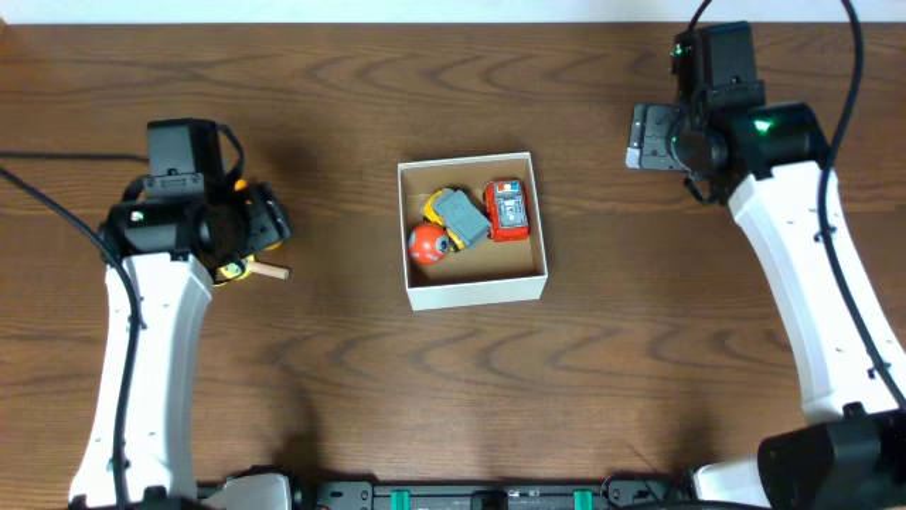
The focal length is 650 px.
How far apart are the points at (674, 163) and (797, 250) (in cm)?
24.0
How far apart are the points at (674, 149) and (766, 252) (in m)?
0.180
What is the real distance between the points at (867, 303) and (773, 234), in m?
0.075
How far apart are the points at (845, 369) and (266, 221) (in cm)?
52.8
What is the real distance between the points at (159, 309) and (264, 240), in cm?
22.6
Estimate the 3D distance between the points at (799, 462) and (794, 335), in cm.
8.8
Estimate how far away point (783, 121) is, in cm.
49.1
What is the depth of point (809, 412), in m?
0.446
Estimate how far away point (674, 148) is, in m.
0.630
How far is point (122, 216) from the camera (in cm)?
49.5
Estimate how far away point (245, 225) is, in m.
0.655
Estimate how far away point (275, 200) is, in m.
0.695
